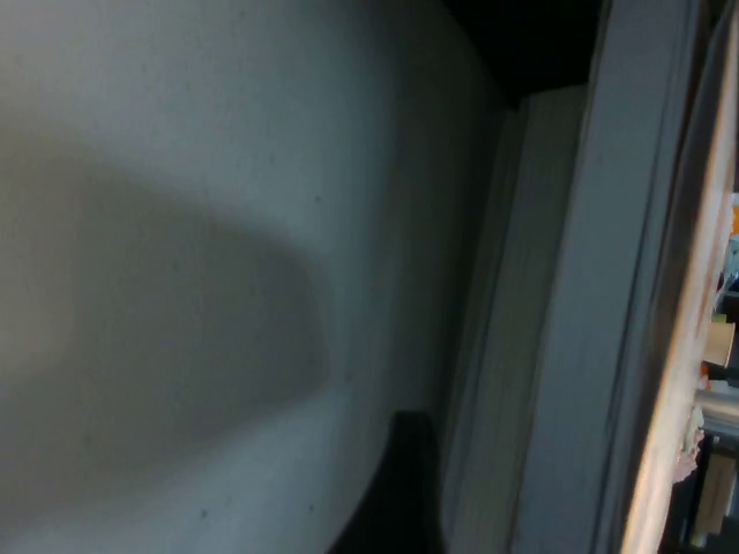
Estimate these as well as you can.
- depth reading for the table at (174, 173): 0.116 m
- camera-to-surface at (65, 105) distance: 0.097 m
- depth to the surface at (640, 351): 0.119 m
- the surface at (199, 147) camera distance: 0.120 m
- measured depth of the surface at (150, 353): 0.116 m
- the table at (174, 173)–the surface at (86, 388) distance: 0.037 m
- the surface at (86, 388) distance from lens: 0.106 m
